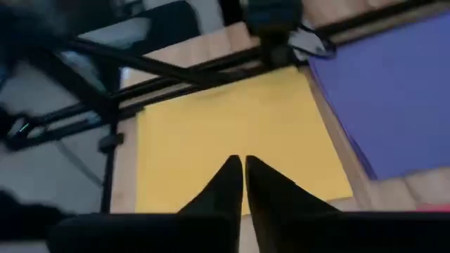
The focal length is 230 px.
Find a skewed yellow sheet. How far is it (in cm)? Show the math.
Position in the image: (254, 117)
Edge pixels: (138, 147), (327, 132)
Apparent size = sqrt((327 - 138)^2 + (147 - 132)^2) = 190 px
True size: about 33.2 cm
Distance from the camera = focal length * true size / apparent size = 230 * 33.2 / 190 = 40.2 cm
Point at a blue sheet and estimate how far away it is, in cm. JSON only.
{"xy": [383, 81], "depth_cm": 36.2}
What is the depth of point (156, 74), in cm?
38.8
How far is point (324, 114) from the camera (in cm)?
37.0
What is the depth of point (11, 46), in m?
0.294
